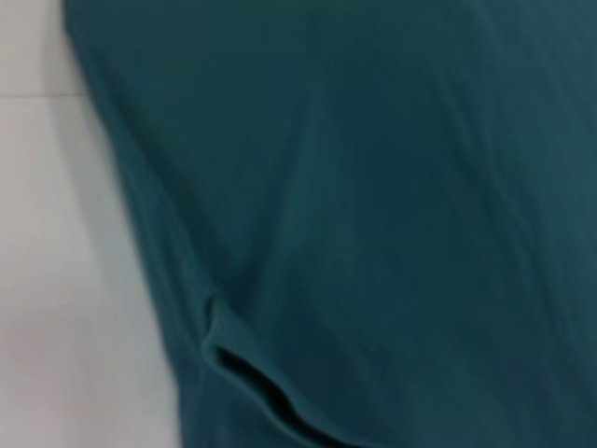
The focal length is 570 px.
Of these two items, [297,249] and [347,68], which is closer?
[297,249]

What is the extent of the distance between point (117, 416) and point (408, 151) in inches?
9.06

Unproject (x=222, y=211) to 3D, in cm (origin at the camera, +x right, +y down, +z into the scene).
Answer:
(-3.8, -0.9, 31.3)

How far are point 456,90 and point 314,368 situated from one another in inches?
8.93

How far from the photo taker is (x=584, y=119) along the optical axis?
42.0 cm

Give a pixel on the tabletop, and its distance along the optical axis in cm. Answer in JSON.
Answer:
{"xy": [56, 280], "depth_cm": 27.8}

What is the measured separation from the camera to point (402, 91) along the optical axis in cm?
38.7

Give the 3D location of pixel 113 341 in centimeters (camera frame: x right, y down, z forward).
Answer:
(-8.5, 5.4, 27.2)

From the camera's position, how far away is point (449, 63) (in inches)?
16.12

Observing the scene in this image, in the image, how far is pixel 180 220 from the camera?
303 millimetres

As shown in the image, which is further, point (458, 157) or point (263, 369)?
point (458, 157)

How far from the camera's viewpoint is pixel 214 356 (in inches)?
10.75

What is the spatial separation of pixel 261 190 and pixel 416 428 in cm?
15.1

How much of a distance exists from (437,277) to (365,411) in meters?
0.091

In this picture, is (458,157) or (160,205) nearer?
(160,205)

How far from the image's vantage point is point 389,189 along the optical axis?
13.76 inches

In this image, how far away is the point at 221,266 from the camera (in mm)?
298

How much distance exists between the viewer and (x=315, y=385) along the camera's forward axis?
0.284m
